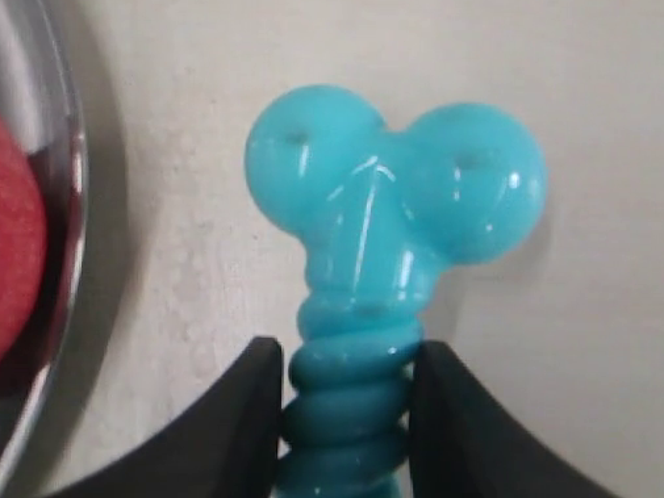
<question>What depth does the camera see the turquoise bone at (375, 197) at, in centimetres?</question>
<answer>Somewhere near 11.7 cm.</answer>
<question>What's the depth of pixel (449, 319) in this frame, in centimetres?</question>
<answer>It's roughly 15.4 cm from the lens.</answer>
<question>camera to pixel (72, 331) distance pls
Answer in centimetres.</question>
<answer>Somewhere near 16.2 cm.</answer>
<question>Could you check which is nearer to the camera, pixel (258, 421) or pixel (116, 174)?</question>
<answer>Pixel (258, 421) sits closer.</answer>
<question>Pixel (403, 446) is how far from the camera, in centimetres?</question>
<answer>That's 11.6 cm.</answer>
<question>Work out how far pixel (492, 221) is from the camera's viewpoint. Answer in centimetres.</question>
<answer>Close to 11.4 cm.</answer>
